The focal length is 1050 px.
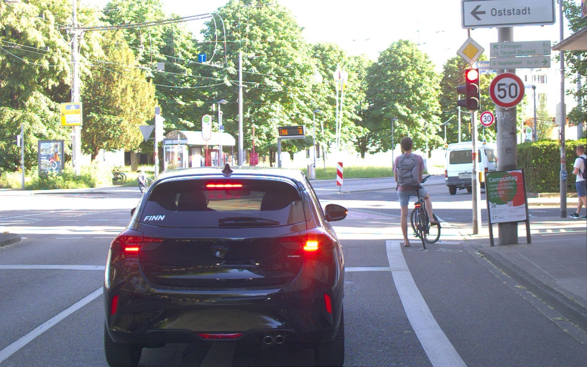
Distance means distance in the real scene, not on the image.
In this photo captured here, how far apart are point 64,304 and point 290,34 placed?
66.1 meters

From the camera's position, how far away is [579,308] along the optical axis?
32.5ft

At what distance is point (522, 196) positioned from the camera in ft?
123

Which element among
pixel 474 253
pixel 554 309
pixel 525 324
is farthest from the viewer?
pixel 474 253

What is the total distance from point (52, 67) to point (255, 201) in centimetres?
5353

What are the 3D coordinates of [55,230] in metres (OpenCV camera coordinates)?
(-4.83, 1.04, 21.43)

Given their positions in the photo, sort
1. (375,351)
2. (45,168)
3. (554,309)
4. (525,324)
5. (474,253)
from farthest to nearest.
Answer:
(45,168)
(474,253)
(554,309)
(525,324)
(375,351)

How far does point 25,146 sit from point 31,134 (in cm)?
281

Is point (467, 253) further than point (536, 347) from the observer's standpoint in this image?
Yes

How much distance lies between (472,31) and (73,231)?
349 inches

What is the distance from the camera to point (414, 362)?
26.0 feet

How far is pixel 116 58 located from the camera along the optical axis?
63.6 m

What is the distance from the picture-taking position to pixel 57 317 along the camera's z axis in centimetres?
1006

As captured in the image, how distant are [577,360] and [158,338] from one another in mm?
3282

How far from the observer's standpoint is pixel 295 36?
75.2 meters

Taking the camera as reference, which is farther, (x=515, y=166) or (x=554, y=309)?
(x=515, y=166)

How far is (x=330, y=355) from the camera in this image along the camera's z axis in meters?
7.22

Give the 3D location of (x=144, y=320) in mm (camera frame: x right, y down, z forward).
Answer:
(-982, 937, 7012)

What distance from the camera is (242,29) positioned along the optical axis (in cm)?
7441

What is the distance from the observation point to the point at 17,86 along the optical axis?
197 ft

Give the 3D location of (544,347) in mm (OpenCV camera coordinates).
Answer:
(2055, 1359, 8529)

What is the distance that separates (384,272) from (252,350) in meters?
6.93

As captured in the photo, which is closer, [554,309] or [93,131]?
[554,309]
